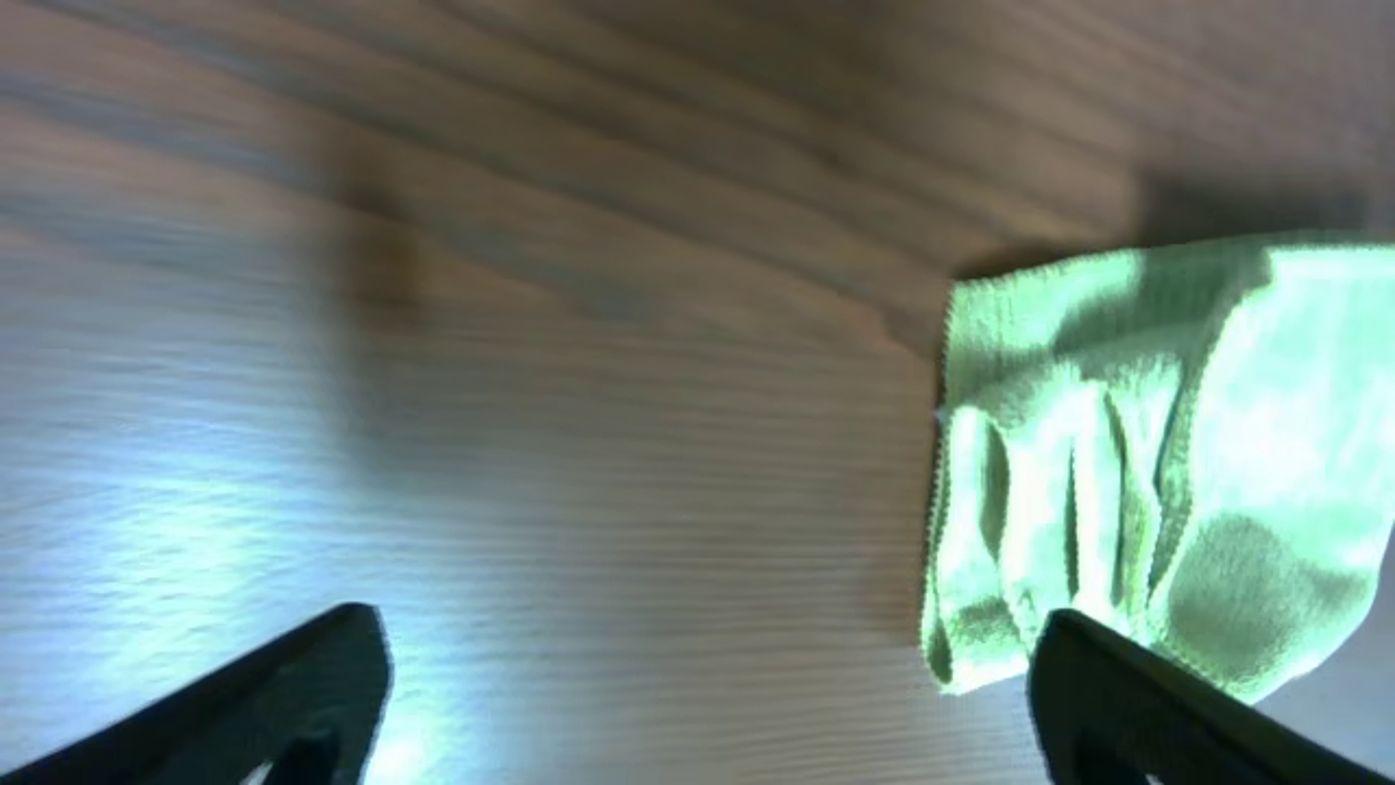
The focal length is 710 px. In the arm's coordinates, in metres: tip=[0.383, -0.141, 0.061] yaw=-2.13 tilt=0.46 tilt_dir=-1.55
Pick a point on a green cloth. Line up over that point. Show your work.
Green cloth: at (1165, 469)
Where the gripper would land: (579, 483)
Offset right in the picture ≈ 0.163 m
Offset up in the picture ≈ -0.009 m
Picture right, in the arm's axes = (cos(yaw), sin(yaw)) = (cos(-2.13), sin(-2.13)) = (-0.531, -0.848)
Picture up, in the arm's axes = (-sin(yaw), cos(yaw)) = (0.848, -0.531)
Move = offset right × picture right + offset up × picture up = 0.163 × (-0.531, -0.848) + (-0.009) × (0.848, -0.531) = (-0.094, -0.133) m
Target = tip + move = (0.383, -0.141) + (-0.094, -0.133) = (0.289, -0.274) m
Length of the move = √((-0.094)² + (-0.133)²) = 0.163 m
Already lined up (within 0.02 m)? 0.163 ≥ 0.02, so no
